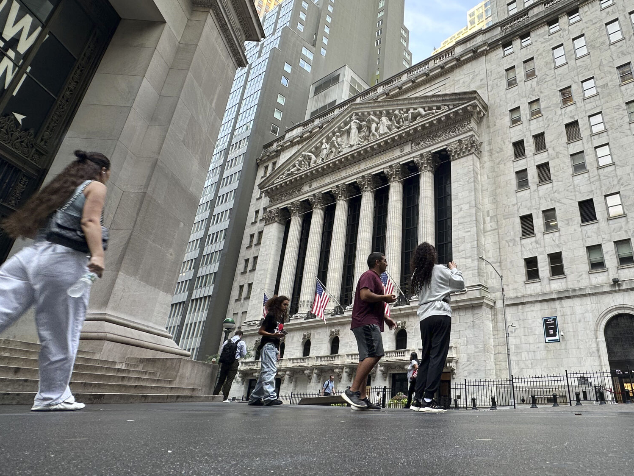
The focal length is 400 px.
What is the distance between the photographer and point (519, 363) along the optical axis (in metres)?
25.4

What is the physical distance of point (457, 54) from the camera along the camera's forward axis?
40.2 metres

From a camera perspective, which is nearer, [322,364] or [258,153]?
[322,364]

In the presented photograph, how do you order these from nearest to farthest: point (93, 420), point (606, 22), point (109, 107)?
point (93, 420) → point (109, 107) → point (606, 22)

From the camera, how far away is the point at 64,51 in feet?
36.4

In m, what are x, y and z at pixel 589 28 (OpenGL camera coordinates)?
(21.16, 16.30, -31.26)

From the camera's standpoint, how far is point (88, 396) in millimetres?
6570

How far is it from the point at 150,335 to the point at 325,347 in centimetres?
2591

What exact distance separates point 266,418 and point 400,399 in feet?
69.1

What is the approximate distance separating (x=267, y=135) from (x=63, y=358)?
201 ft

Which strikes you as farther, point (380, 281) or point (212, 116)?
point (212, 116)

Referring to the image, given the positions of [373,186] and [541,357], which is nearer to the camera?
[541,357]

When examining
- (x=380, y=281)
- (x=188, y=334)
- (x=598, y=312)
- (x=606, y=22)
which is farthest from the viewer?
(x=188, y=334)

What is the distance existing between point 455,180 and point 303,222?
18.3m

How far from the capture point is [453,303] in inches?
1102

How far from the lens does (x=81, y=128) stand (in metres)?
10.4

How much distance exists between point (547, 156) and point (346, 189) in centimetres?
1798

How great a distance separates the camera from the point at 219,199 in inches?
2352

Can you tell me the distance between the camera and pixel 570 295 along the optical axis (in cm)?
2486

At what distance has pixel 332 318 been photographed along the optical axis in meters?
34.3

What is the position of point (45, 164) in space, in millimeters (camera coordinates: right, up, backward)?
(-7133, 1943, -10632)

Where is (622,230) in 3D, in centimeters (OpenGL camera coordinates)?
(1848, 47, -2445)

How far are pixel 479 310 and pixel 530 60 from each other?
860 inches
